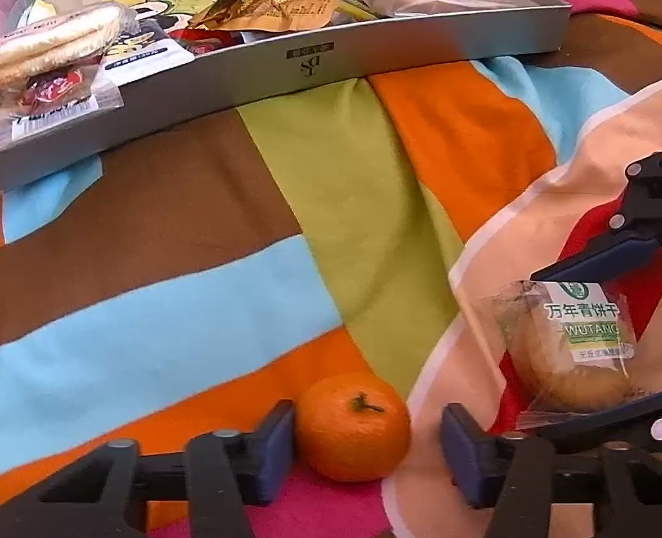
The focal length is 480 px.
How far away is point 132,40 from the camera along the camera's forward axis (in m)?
0.211

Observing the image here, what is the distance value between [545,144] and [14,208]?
0.899 feet

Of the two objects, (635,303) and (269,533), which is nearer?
(269,533)

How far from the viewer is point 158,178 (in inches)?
7.99

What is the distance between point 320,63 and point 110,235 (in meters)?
0.127

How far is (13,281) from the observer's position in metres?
0.173

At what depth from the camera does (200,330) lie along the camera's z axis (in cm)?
16.8

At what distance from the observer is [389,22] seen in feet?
0.716

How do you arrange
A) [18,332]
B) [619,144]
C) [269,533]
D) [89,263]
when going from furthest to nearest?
1. [619,144]
2. [89,263]
3. [18,332]
4. [269,533]

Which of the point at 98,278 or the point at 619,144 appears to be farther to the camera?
the point at 619,144

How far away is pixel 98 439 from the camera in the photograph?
13.9 cm

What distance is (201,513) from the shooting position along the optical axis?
2.81 inches

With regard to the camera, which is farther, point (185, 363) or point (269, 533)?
point (185, 363)

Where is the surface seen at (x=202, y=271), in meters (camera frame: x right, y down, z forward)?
(-0.049, 0.001, 0.179)

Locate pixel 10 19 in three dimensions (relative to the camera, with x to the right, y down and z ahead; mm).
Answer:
(-245, -191, 269)

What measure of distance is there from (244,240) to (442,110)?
126 mm

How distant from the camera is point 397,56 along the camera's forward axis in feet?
0.783

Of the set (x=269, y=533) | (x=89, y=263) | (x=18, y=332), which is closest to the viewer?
(x=269, y=533)

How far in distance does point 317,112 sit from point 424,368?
13.0 centimetres

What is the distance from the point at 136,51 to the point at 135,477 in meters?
0.189

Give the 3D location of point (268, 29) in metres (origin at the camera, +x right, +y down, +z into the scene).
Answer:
(-0.035, -0.128, 0.234)

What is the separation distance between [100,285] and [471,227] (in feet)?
0.521

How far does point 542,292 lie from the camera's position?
16.1cm
